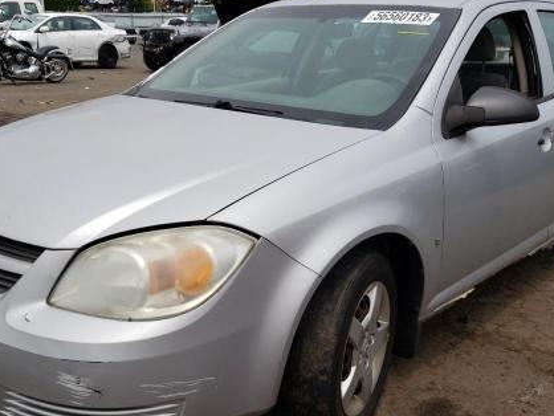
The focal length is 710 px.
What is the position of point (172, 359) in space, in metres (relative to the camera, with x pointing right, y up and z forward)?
(-0.28, -0.41, 1.92)

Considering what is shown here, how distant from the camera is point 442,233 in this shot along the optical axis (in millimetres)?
2785

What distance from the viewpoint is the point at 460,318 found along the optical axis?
12.1ft

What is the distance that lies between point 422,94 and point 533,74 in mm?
1107

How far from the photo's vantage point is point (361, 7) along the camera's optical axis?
3396 millimetres

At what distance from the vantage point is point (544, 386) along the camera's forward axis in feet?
9.97

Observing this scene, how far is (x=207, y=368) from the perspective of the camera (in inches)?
78.3

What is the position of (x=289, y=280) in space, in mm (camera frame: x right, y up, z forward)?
(37, -215, 2127)

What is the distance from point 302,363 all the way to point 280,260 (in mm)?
373

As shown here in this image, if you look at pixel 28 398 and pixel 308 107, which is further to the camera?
pixel 308 107

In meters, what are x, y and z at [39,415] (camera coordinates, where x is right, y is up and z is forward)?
(-0.67, -0.59, 1.99)

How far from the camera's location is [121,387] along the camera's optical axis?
1903 millimetres

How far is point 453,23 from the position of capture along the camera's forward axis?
307cm

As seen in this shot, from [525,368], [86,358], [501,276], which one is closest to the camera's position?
[86,358]

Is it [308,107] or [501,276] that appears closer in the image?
[308,107]

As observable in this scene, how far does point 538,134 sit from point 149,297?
222 centimetres

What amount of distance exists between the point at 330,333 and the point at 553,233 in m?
2.09

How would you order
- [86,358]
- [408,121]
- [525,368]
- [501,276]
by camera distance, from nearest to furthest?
[86,358], [408,121], [525,368], [501,276]

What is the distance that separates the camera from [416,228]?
103 inches

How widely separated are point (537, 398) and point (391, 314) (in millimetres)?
777

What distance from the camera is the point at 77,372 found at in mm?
1886

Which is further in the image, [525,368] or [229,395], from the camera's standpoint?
[525,368]

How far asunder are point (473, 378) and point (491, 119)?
1.10 meters
